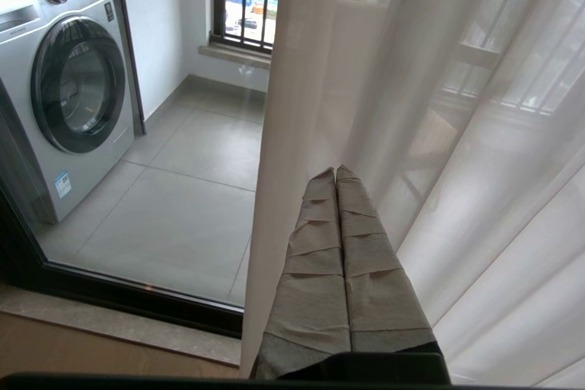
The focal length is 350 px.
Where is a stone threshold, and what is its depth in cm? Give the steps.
Position in the image: (98, 322)
Opposite edges: (110, 337), (116, 311)
Size in the image = sqrt((116 - 110)**2 + (337 - 311)**2) = 27 px
Physical size ~ 7.9 cm
Depth = focal length * physical size / size in the image = 350 * 7.9 / 27 = 102.4 cm
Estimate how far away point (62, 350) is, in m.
1.02
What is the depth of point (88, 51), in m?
1.18
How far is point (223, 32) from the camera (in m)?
2.01
